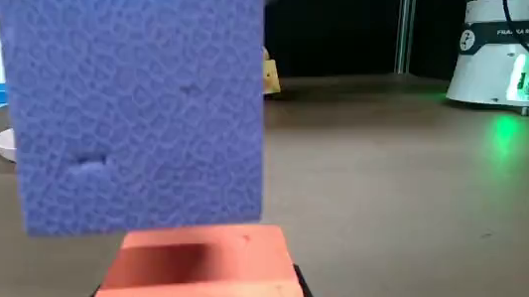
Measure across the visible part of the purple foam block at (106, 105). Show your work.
Actual span ~ 5.0 cm
Edges: (9, 105), (261, 105)
Span in the image = 261 - 9 = 252 px
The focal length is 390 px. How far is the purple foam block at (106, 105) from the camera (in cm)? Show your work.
Distance from the camera = focal length * actual span / span in the image = 390 * 5.0 / 252 = 7.7 cm
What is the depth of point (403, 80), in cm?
113.5
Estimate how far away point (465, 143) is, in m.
0.480
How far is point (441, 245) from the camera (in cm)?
25.2
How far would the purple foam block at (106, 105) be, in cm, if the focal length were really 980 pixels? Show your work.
Distance from the camera = focal length * actual span / span in the image = 980 * 5.0 / 252 = 19.4 cm
